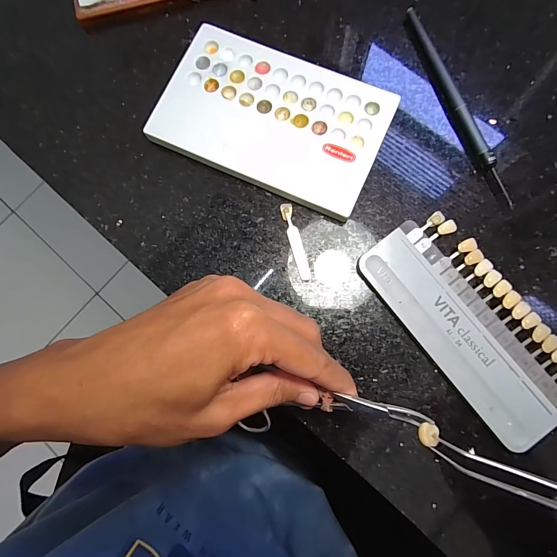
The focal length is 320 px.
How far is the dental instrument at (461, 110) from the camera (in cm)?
22.7
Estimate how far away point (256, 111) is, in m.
0.223
